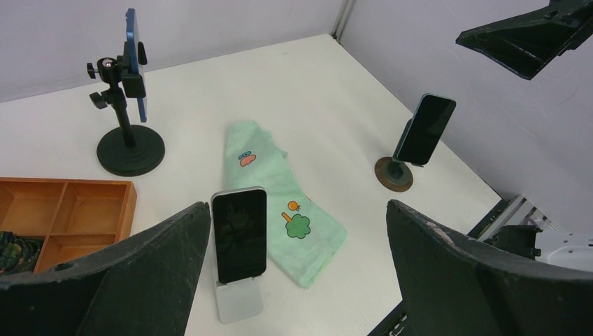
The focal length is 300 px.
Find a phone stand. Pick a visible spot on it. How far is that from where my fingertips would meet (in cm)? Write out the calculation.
Where the fingertips would meet: at (297, 207), depth: about 14.9 cm
Phone stand: at (240, 302), depth: about 46.2 cm
Forward = object depth - fingertip depth = 46.2 - 14.9 = 31.3 cm
Right of the fingertips: about -9.2 cm
Down from the fingertips: about 18.6 cm
Distance = sqrt(forward^2 + right^2 + down^2) = sqrt(31.3^2 + (-9.2)^2 + 18.6^2) = 37.6 cm
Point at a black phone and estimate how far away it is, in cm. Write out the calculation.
Position in the image: (240, 206)
Edges: (214, 237), (265, 232)
Apparent size = sqrt((265 - 214)^2 + (237 - 232)^2) = 51 px
True size: about 6.7 cm
Distance from the camera = focal length * true size / apparent size = 300 * 6.7 / 51 = 39.4 cm
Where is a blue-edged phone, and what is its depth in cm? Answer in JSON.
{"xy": [132, 35], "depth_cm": 35.7}
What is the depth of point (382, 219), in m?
0.618
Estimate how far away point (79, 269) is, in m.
0.070
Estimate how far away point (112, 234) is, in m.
0.434
